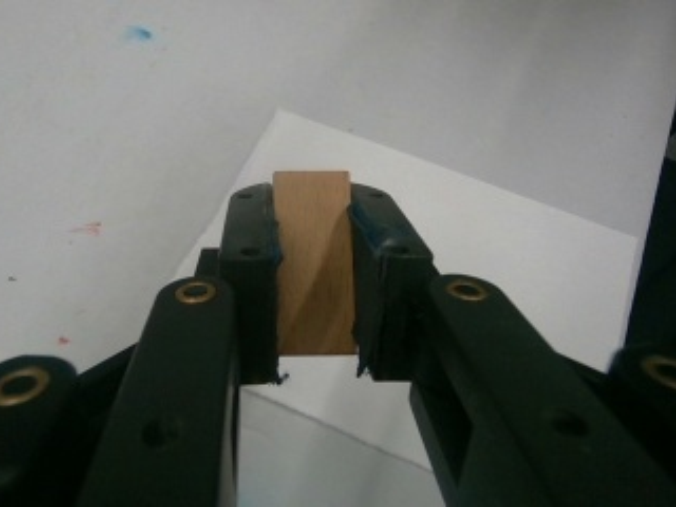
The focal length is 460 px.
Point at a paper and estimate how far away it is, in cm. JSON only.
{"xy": [558, 260], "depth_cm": 16.8}
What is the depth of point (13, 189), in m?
0.181
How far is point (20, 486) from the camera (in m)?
0.048
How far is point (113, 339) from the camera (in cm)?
16.2
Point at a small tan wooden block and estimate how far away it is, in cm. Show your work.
Position in the image: (311, 195)
Opposite edges: (311, 173), (317, 354)
Size in the image = √((317 − 311)² + (354 − 173)²) = 181 px
Real size ≈ 3.9 cm
Distance from the camera = focal length × real size ÷ size in the image = 460 × 3.9 ÷ 181 = 9.9 cm
